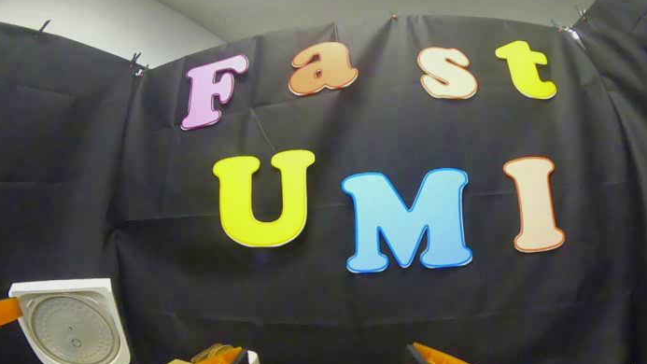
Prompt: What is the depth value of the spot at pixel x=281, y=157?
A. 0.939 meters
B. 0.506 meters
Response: A. 0.939 meters

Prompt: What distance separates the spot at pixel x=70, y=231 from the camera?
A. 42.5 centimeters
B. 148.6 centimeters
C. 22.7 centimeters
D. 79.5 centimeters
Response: D. 79.5 centimeters

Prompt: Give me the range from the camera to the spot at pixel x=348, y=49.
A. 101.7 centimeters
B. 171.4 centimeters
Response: A. 101.7 centimeters

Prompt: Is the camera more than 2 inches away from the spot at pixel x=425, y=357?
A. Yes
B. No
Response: A. Yes

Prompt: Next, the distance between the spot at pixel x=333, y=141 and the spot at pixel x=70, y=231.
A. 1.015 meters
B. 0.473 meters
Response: A. 1.015 meters

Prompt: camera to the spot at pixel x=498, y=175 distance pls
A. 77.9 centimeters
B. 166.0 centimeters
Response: A. 77.9 centimeters

